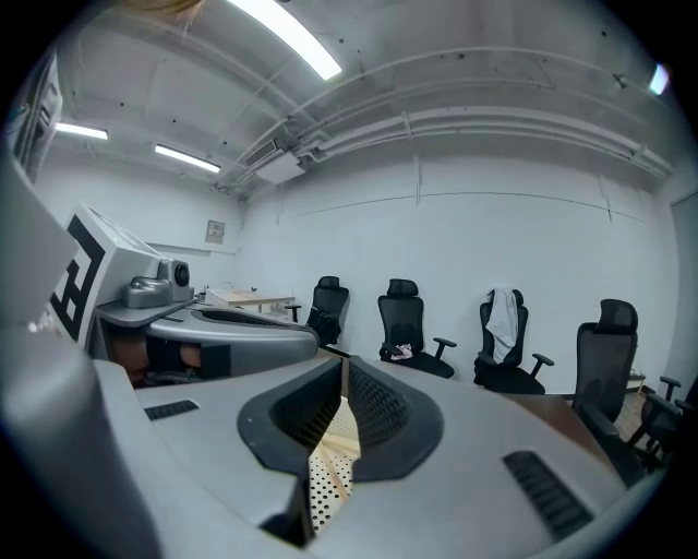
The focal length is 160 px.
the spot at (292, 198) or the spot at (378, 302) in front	the spot at (378, 302)
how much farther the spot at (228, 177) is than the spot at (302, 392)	10 ft
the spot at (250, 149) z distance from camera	6 ft
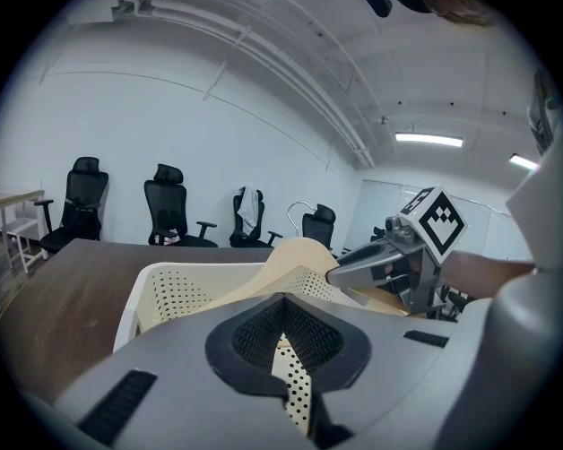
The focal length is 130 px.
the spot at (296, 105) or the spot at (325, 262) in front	the spot at (325, 262)
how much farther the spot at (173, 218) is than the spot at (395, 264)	3 ft
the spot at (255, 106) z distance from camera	5 ft
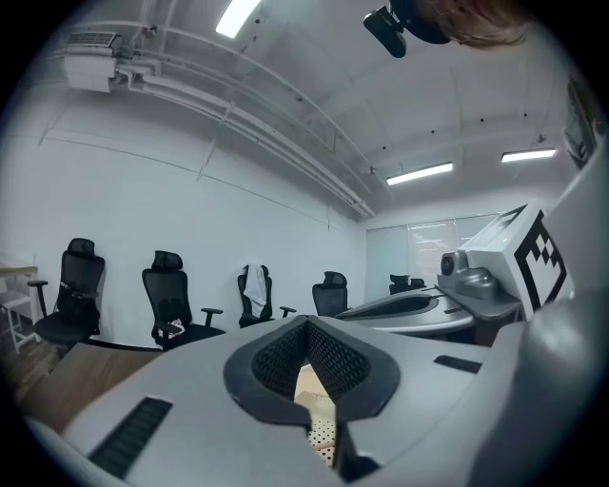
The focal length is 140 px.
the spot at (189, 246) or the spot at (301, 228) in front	the spot at (189, 246)
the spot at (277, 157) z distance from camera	7 ft
